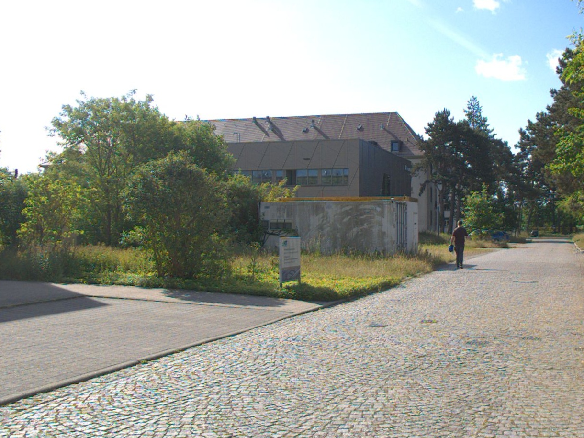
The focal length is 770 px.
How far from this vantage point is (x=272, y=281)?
18.6 metres

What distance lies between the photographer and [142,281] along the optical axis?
18216 mm

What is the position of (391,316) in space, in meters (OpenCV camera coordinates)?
(1.75, 1.64, 13.49)

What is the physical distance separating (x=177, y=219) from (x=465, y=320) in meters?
8.75

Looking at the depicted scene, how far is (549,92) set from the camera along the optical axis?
57893mm

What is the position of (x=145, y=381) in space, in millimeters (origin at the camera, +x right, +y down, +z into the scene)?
(-1441, 1526, 7734)

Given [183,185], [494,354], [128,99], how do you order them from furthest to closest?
[128,99], [183,185], [494,354]

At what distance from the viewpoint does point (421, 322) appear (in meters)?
12.5

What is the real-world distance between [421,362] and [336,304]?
7.54 m

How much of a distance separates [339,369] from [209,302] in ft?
23.7

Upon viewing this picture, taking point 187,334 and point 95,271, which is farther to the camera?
point 95,271

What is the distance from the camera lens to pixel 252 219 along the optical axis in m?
33.4

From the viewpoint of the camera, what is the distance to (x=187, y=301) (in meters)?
15.0

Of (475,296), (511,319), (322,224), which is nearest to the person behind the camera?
(511,319)

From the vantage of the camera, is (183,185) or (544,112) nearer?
(183,185)

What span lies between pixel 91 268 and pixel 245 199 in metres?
12.8

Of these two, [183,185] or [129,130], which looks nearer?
[183,185]

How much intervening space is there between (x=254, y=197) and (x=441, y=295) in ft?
56.9

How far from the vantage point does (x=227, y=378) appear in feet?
25.6

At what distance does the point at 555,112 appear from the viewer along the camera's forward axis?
2200 inches

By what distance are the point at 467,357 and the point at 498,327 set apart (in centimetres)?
312

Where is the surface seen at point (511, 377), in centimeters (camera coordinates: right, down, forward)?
(225, 155, 780)

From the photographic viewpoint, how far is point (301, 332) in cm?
1124
